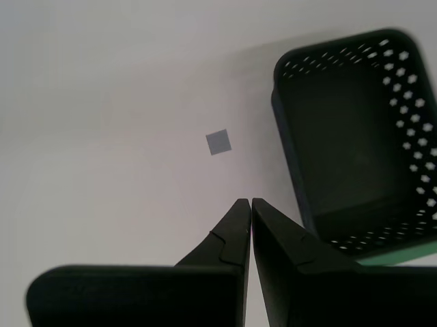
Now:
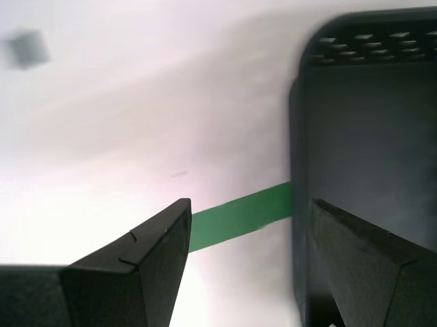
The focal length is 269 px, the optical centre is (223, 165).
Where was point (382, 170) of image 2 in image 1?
out of view
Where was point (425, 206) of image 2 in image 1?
out of view
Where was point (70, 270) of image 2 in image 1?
on the gripper
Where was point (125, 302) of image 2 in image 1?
on the gripper
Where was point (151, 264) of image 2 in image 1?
on the gripper
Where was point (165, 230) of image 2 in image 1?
on the gripper
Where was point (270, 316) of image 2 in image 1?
out of view
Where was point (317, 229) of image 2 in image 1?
on the gripper
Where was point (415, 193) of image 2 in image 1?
out of view
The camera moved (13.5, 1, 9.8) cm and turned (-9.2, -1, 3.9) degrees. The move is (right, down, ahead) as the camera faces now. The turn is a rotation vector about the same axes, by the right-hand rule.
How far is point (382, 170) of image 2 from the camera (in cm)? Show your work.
Same point in image 1: out of view, so can't triangulate
Depth by eye ≈ 17.9 cm
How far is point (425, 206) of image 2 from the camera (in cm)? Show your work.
Same point in image 1: out of view, so can't triangulate
Depth by eye ≈ 18.1 cm
